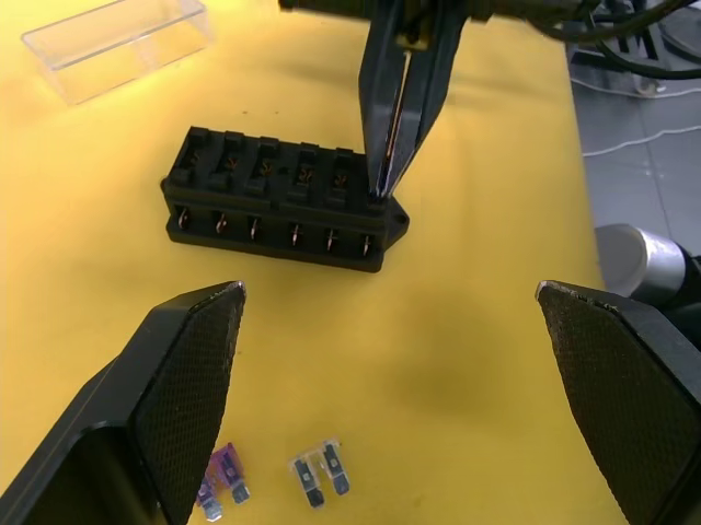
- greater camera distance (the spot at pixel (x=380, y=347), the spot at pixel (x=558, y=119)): the spot at pixel (x=558, y=119)
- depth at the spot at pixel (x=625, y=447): 0.07 m
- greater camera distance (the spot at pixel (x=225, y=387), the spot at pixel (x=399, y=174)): the spot at pixel (x=399, y=174)
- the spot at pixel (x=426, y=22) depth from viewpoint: 0.15 m
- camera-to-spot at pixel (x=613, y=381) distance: 0.07 m
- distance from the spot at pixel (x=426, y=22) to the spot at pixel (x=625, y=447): 0.14 m
